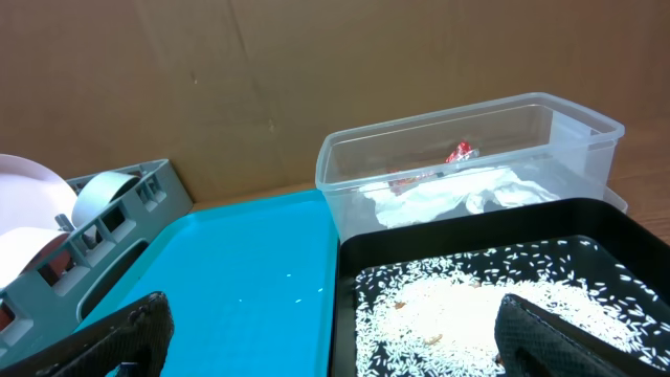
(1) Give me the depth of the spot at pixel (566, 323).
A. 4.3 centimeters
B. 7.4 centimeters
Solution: B. 7.4 centimeters
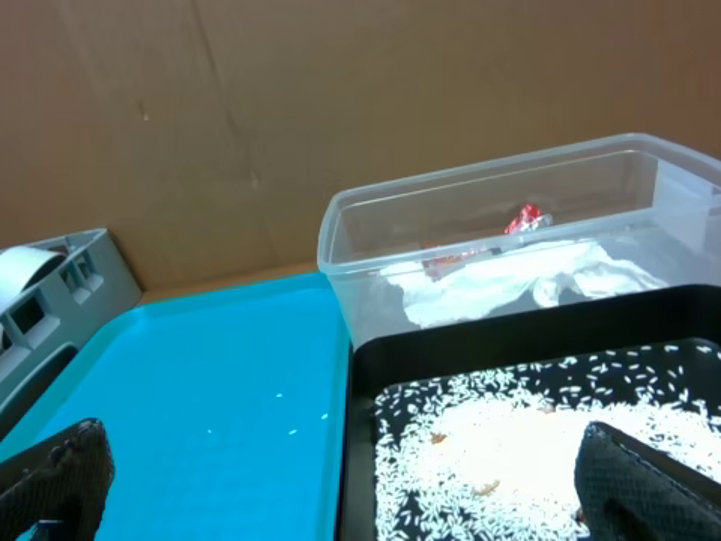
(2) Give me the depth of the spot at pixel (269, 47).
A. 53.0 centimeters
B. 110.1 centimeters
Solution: A. 53.0 centimeters
